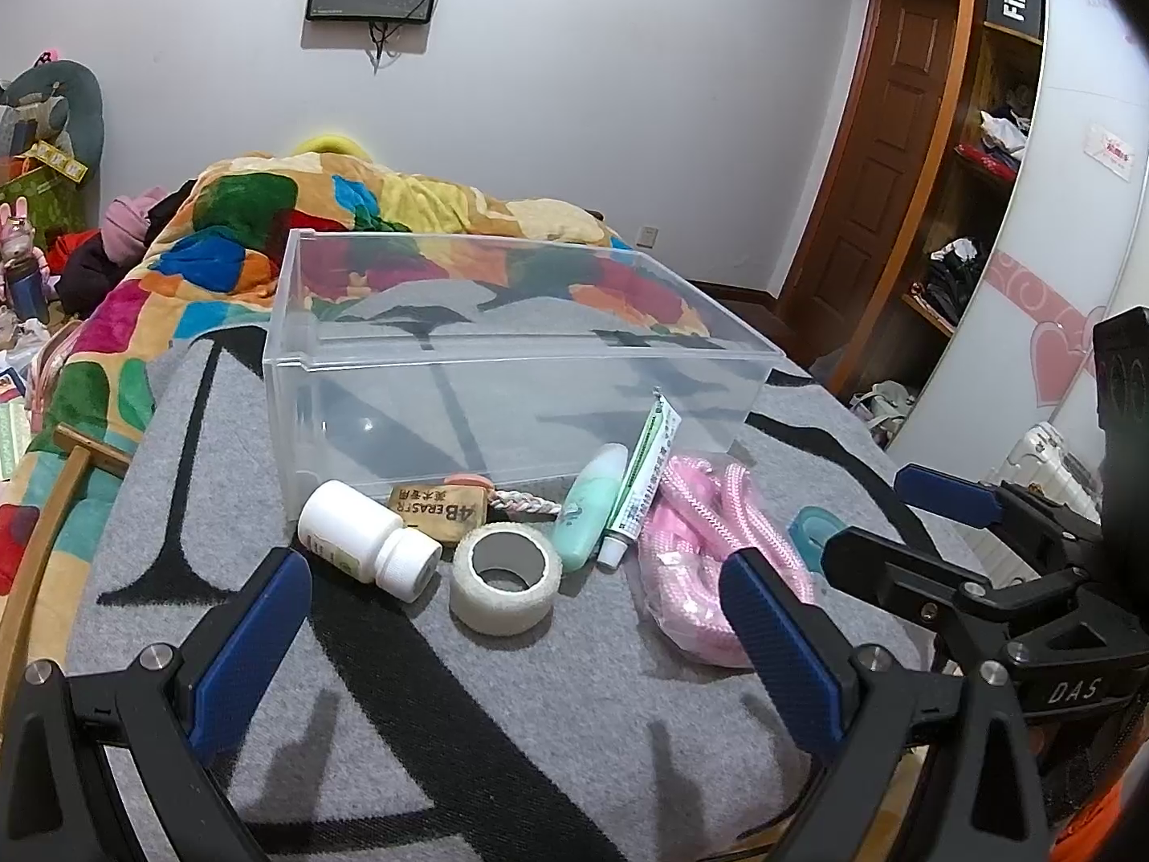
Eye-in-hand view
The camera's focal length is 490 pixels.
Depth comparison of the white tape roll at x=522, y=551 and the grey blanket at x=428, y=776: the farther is the white tape roll.
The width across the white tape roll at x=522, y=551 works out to 37 millimetres.
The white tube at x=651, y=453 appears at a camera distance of 211 millimetres.
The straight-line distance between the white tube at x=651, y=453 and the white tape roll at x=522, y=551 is 74 millimetres.
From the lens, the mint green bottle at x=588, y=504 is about 196 millimetres away.
